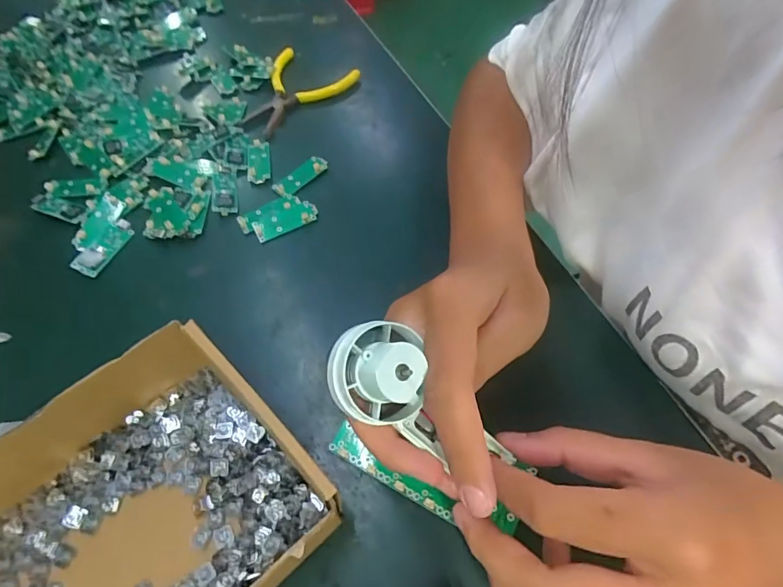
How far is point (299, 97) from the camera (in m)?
0.45
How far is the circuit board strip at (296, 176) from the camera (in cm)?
39.6
